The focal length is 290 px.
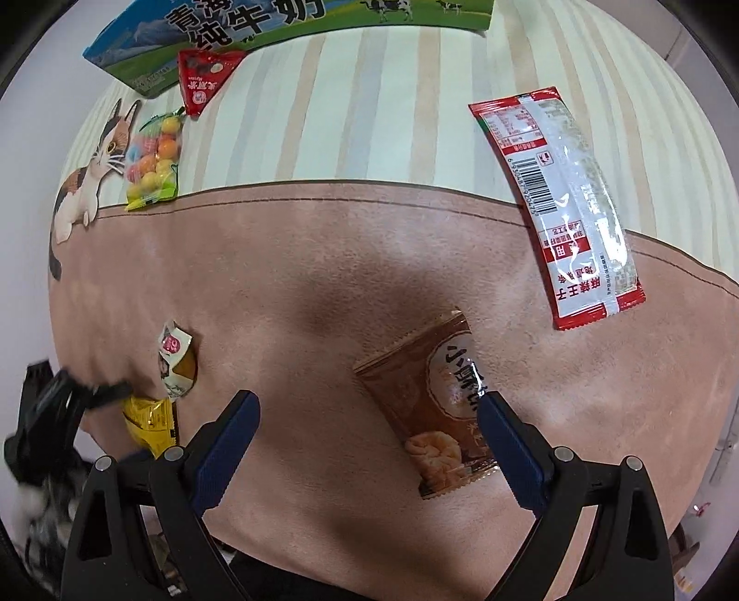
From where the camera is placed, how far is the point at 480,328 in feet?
0.451

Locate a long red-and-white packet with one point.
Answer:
(559, 203)

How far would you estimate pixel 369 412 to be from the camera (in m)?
0.154

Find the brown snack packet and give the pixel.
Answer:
(433, 407)

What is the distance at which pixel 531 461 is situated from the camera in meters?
0.062

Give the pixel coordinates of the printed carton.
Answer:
(285, 24)

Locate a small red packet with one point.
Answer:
(202, 77)

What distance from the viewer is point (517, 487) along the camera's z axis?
0.066 m

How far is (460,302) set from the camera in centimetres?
14.0
